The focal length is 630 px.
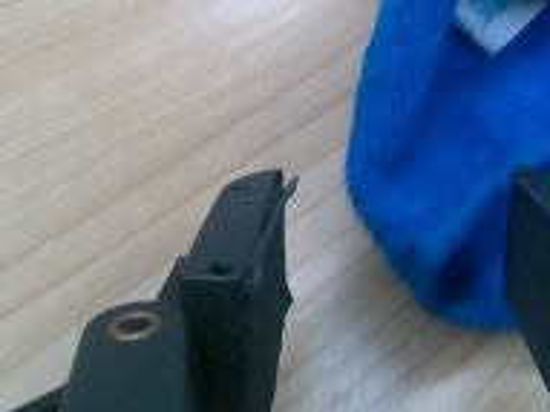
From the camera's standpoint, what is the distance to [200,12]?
0.574 ft

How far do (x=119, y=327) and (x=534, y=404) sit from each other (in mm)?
81

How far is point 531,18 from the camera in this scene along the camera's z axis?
5.64 inches

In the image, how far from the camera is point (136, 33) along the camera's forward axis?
6.80 inches

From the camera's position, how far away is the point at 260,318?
79 millimetres

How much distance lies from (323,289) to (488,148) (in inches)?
1.74

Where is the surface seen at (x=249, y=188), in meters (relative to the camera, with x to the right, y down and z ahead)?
(-0.004, -0.003, 0.093)

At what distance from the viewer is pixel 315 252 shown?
0.134 meters

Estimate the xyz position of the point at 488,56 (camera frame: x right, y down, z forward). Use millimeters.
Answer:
(51, -36, 144)

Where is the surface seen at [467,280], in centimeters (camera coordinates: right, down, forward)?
(3.6, 1.4, 11.3)

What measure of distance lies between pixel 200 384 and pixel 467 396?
6.3 cm

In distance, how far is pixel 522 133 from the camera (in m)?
0.125

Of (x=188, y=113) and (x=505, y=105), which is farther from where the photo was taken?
(x=188, y=113)

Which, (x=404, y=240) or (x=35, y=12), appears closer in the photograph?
(x=404, y=240)

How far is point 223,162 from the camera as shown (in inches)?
5.82

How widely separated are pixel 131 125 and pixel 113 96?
1.1cm

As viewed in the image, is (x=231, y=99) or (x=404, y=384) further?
(x=231, y=99)

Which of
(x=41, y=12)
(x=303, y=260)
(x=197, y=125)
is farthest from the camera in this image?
(x=41, y=12)

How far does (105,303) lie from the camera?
132 millimetres

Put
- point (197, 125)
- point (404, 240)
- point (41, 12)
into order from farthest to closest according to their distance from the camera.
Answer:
point (41, 12) → point (197, 125) → point (404, 240)

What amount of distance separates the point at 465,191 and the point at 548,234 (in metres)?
0.034

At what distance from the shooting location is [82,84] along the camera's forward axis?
0.164 m

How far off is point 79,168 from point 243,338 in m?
0.091
